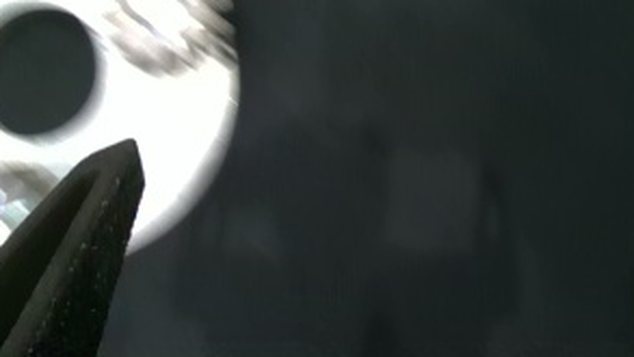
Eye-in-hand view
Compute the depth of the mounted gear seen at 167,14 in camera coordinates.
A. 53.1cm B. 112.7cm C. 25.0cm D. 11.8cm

C.

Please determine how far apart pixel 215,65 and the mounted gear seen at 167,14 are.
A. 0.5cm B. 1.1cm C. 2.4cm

C.

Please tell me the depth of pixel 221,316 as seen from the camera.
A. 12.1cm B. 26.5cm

B.

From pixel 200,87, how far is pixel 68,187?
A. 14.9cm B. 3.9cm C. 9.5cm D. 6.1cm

A.

